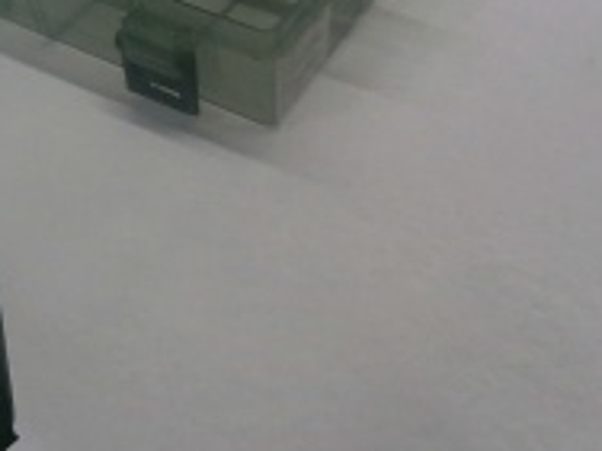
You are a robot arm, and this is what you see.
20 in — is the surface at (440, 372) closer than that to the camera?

yes

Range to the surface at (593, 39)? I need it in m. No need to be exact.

about 0.26 m

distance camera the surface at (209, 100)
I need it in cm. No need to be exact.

about 23 cm

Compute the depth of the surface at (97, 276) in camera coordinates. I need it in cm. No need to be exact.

about 20 cm

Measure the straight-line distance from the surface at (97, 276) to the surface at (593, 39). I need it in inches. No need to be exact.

about 8 in

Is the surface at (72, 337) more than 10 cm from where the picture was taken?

yes

